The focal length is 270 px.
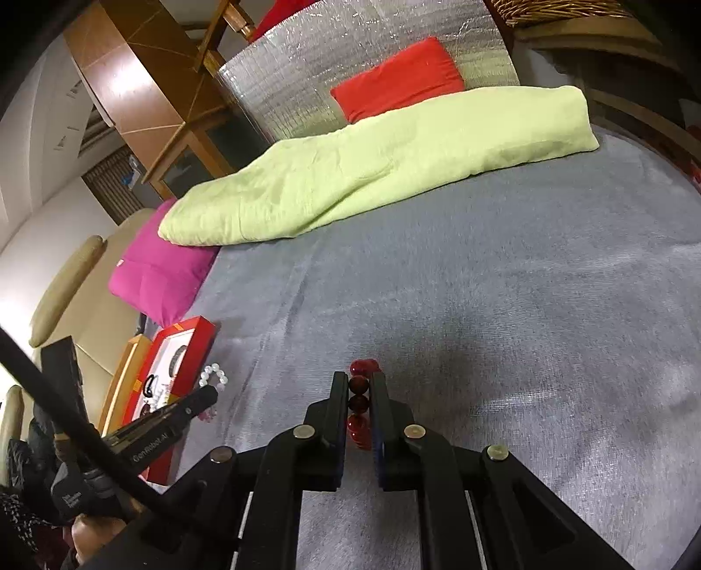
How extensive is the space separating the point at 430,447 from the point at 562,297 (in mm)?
172

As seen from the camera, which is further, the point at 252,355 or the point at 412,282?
the point at 252,355

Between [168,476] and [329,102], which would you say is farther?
[329,102]

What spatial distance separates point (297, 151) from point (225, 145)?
52.9 cm

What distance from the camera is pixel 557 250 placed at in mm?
186

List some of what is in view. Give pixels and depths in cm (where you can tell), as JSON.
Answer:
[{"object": "pale beaded bracelet", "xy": [215, 374]}, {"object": "red tray", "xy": [197, 337], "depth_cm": 34.6}]

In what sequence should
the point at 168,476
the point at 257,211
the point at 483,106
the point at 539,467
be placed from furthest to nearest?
the point at 257,211, the point at 483,106, the point at 168,476, the point at 539,467

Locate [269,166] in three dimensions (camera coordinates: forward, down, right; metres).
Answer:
(0.568, -0.347, -0.208)

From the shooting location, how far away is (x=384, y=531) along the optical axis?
124mm

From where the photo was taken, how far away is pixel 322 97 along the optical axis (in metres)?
0.735

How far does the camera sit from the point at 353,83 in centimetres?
64.8

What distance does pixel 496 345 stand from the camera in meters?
0.168

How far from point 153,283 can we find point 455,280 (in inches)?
25.90

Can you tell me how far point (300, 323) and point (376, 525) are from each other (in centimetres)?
21.7

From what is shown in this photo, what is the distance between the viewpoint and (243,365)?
0.303 metres

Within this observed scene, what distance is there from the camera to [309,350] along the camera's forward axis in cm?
25.9

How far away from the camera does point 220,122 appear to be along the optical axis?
2.557 ft

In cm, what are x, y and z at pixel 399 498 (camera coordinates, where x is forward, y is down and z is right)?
(13.5, 11.7, 2.7)
